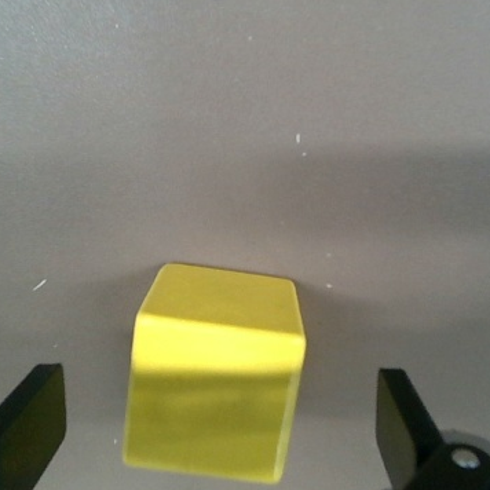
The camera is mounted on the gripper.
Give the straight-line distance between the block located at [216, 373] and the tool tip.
1.0 cm

